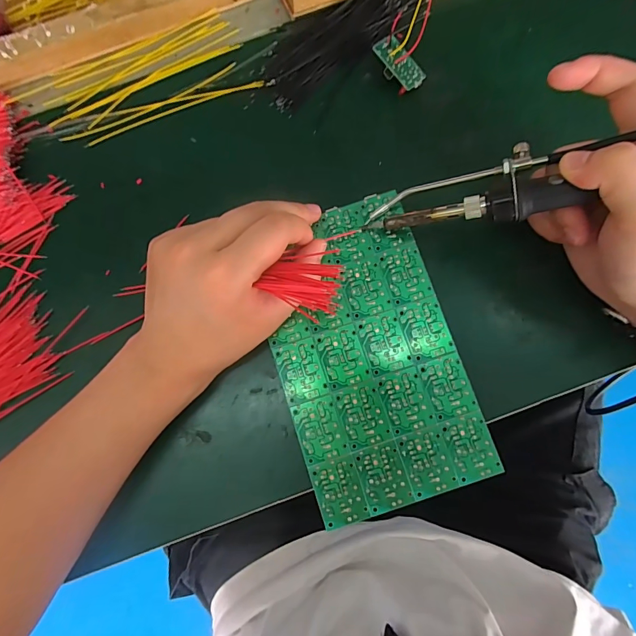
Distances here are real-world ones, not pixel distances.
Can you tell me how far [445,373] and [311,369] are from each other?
7.7 centimetres

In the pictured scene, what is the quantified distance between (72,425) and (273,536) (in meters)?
0.26

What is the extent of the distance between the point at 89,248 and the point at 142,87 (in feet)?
0.40

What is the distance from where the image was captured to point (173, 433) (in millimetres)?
239

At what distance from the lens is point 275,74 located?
0.27 m

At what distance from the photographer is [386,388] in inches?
8.96

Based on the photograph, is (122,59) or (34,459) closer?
(34,459)

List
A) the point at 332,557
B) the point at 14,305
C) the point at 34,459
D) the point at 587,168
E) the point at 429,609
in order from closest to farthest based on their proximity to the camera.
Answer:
the point at 587,168 → the point at 34,459 → the point at 14,305 → the point at 429,609 → the point at 332,557

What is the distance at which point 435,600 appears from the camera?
31.3 cm

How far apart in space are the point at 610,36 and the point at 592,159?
0.18 metres

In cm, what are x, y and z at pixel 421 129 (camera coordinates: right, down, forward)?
(7.0, -12.7, 26.7)

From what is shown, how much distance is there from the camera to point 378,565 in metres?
0.34

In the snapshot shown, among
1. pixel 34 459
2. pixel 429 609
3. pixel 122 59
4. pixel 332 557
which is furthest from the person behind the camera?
pixel 332 557

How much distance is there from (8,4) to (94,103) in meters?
0.10

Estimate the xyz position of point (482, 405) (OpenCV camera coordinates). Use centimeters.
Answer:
(10.2, 5.4, 24.4)

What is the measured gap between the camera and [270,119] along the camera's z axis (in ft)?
0.89

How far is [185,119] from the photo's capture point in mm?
274

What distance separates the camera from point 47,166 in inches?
10.61

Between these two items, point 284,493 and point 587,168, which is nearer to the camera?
point 587,168

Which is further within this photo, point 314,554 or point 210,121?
point 314,554

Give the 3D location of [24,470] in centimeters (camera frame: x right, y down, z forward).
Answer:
(-15.0, 7.8, 20.2)

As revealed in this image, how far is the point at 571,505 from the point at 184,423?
40.0cm

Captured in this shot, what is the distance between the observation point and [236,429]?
0.789 feet
